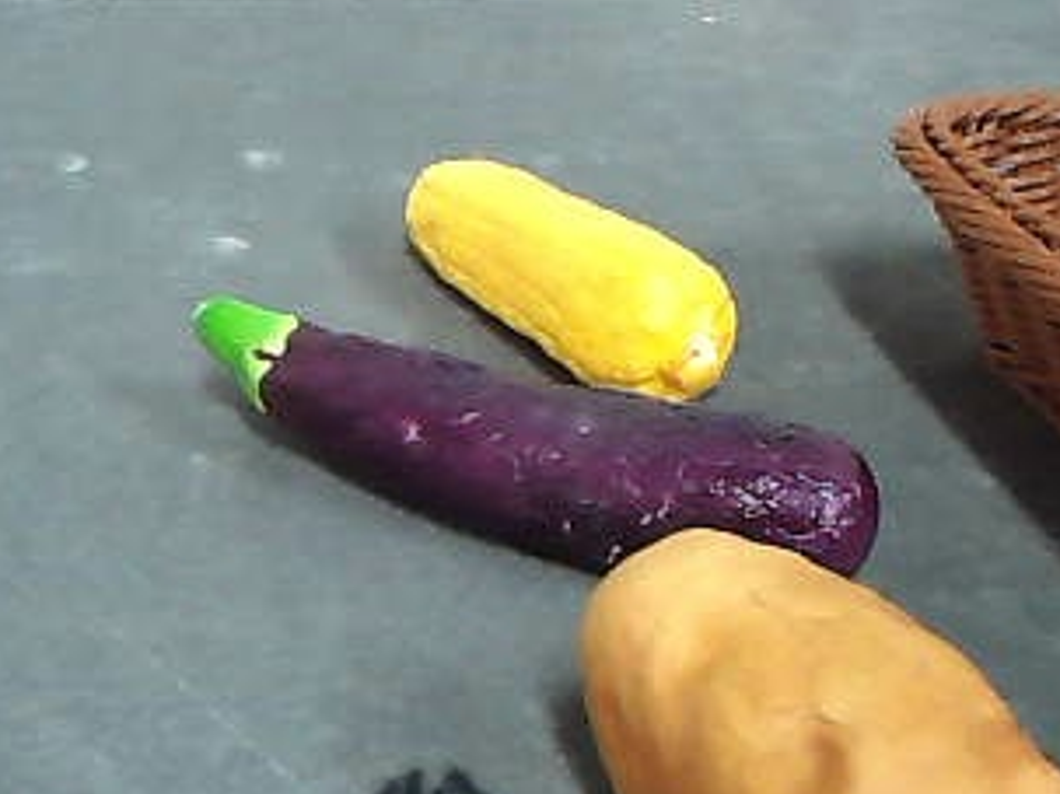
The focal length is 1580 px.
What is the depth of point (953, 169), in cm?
41.4
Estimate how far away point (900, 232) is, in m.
0.535
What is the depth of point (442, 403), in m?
0.365
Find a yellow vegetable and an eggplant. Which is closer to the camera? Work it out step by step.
Yellow vegetable: at (631, 309), depth ≈ 40.8 cm
Eggplant: at (568, 473), depth ≈ 34.8 cm
Compare the depths: 34.8 < 40.8
Closer to the camera: eggplant
